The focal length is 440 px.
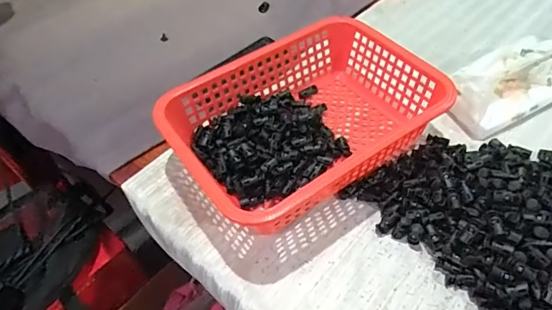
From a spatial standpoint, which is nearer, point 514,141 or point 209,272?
point 209,272

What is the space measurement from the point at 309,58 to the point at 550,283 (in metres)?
0.38

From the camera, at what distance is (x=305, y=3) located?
753 millimetres

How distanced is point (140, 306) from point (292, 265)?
17.99 inches

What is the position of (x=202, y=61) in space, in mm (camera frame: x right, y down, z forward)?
(-110, -143, 681)

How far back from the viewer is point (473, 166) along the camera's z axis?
47.3 centimetres

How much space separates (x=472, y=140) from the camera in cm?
52.7

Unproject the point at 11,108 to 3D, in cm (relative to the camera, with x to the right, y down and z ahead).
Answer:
(-37.3, -6.6, 65.4)

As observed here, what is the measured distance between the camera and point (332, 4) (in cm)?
73.6

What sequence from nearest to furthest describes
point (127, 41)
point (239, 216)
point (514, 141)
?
point (239, 216)
point (514, 141)
point (127, 41)

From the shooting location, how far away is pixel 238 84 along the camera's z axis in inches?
21.72

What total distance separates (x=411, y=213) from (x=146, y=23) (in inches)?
20.63

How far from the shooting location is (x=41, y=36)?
2.337 feet

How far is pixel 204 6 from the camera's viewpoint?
0.74 metres

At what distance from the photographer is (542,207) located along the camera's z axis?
420 mm

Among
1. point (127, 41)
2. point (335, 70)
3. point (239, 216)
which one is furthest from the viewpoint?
point (127, 41)

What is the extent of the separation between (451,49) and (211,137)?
37.6cm

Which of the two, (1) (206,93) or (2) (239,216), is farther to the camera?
(1) (206,93)

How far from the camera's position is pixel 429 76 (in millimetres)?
510

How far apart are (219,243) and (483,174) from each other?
11.37 inches

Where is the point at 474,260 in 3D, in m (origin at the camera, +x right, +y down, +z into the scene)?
(0.189, 0.100, 0.410)

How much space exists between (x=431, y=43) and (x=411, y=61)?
15.4cm

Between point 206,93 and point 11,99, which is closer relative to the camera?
point 206,93
